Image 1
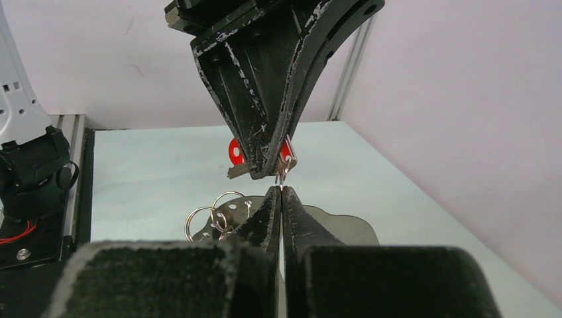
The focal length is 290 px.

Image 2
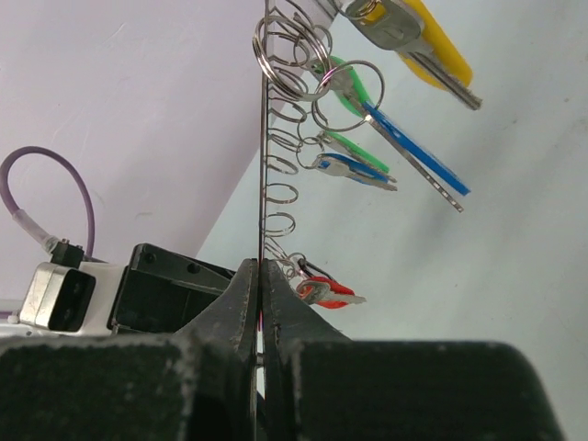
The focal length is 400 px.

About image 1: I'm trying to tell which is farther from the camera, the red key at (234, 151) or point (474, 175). I think point (474, 175).
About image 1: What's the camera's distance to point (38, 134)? Roughly 14.0 inches.
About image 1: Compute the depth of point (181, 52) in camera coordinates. It's 26.8 inches away.
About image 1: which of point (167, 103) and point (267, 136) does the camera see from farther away That's point (167, 103).
